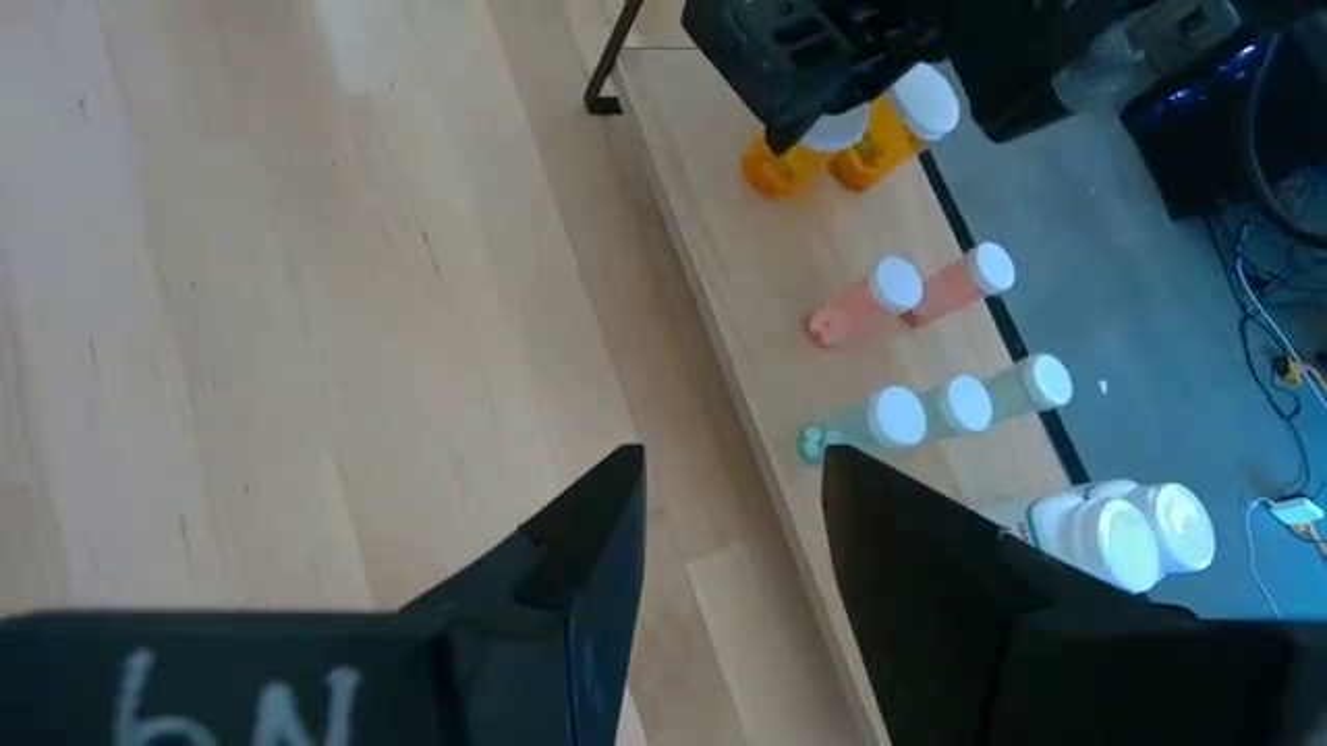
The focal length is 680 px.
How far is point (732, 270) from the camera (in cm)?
35.5
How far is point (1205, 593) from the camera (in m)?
1.793
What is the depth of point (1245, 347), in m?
2.247
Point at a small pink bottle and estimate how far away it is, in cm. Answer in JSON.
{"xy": [882, 297], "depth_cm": 30.8}
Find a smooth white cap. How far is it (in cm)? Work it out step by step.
Pixel: (896, 413)
Endpoints: (897, 386), (897, 446)
Size in the image = 446 - 386 = 60 px
Physical size ~ 2.6 cm
Depth = focal length * physical size / size in the image = 680 * 2.6 / 60 = 29.5 cm
